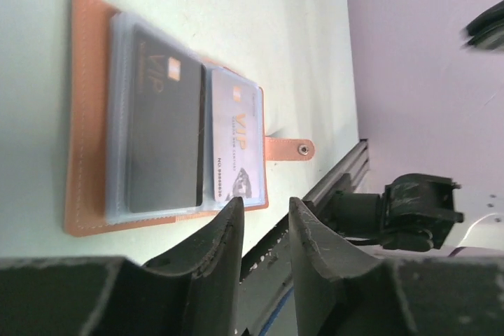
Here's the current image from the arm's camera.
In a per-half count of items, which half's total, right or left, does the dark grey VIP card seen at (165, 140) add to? left
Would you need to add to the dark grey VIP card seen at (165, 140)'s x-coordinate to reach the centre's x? yes
